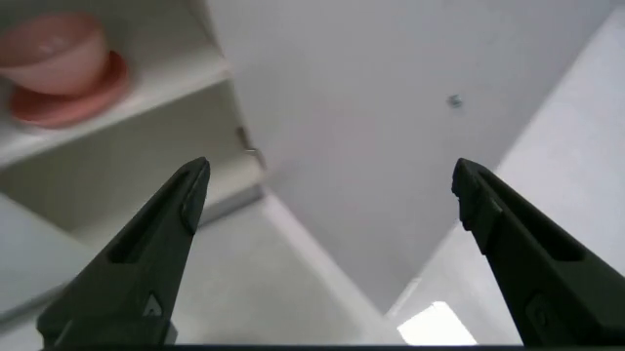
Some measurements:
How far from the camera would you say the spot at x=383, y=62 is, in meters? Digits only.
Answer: 0.231
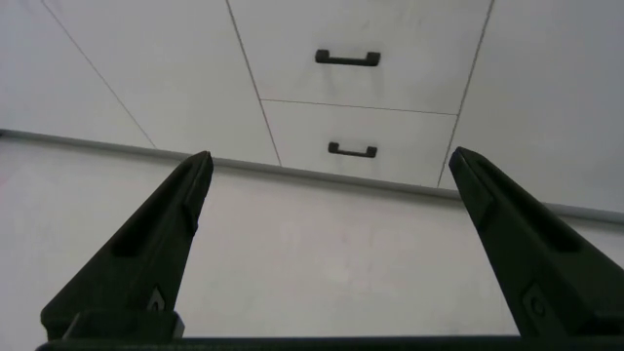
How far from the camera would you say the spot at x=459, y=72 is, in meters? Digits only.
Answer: 0.494
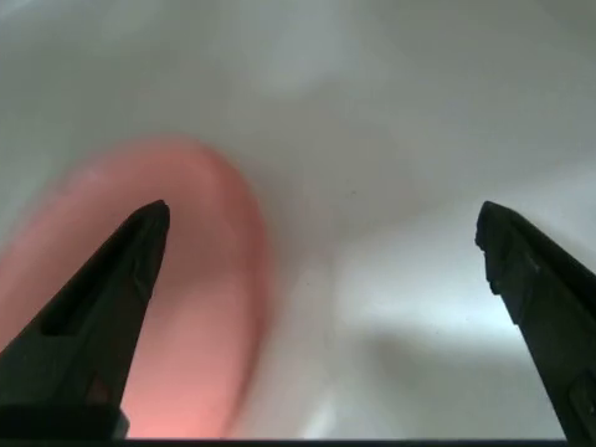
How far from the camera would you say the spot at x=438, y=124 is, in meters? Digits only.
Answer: 0.151
